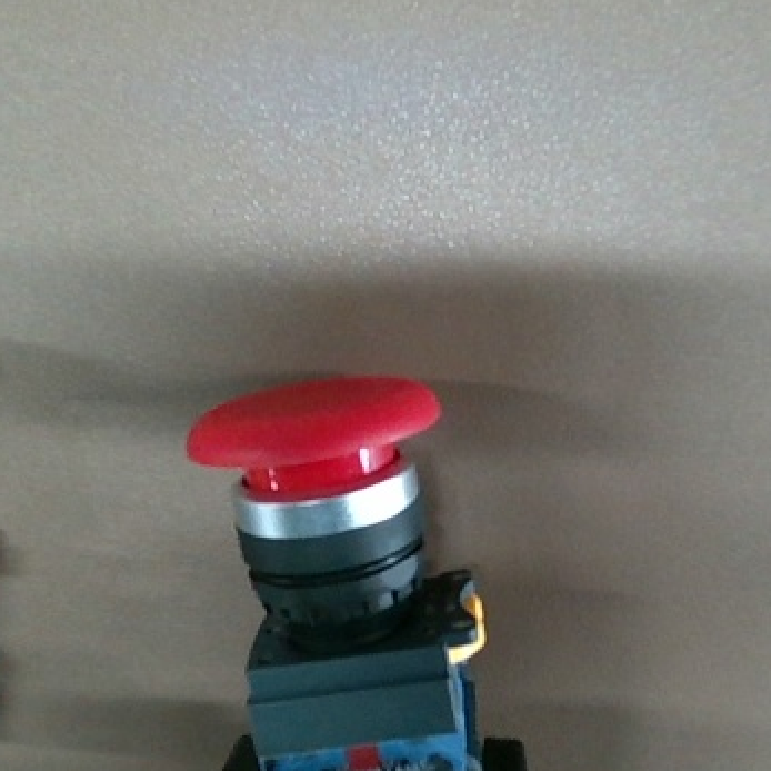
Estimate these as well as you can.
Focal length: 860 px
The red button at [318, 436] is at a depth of 122 mm.
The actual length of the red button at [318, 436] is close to 35 mm.
